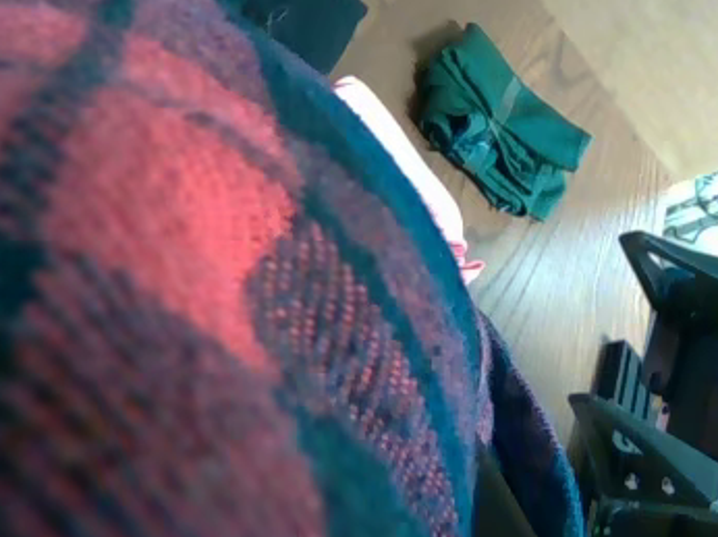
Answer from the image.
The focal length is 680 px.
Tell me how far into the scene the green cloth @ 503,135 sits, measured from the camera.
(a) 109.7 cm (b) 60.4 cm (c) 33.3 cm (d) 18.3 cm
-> b
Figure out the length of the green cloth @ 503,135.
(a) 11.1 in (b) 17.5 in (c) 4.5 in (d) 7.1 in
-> d
